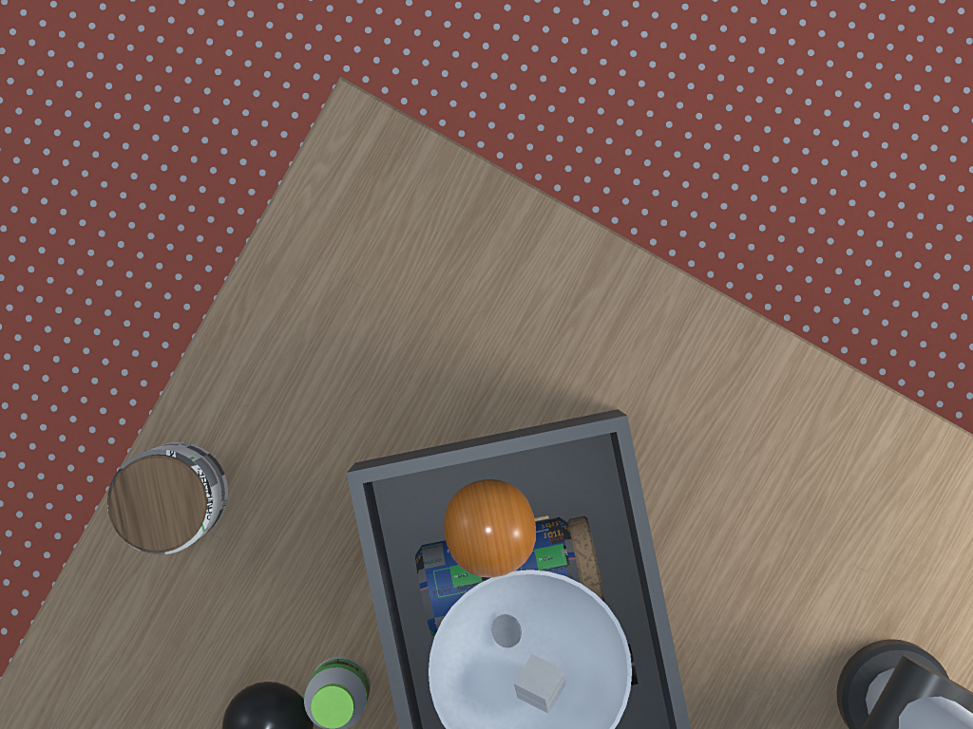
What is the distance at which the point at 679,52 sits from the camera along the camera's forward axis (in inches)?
106.12

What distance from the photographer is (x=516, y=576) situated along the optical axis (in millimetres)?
1769

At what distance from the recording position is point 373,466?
1.75 m

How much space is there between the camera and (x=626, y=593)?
1.86m

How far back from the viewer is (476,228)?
73.23 inches

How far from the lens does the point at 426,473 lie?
1860 millimetres

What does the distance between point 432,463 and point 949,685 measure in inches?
15.26

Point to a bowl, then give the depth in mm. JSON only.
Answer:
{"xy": [547, 634], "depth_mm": 1797}

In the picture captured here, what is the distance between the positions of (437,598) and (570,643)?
0.10 metres

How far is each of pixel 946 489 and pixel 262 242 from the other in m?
0.54

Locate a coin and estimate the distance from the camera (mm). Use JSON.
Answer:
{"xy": [506, 630], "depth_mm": 1788}

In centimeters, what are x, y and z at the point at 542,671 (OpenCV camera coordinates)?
(3.9, 21.7, 176.6)

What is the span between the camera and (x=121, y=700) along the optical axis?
1.87 meters

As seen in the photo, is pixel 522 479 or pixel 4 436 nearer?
pixel 522 479

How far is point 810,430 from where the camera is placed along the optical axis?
6.113 ft

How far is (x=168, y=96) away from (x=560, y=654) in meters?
1.10

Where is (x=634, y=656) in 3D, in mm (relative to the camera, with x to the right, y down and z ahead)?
(110, 218, 1863)

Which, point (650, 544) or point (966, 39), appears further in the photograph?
point (966, 39)

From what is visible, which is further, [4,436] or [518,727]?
[4,436]
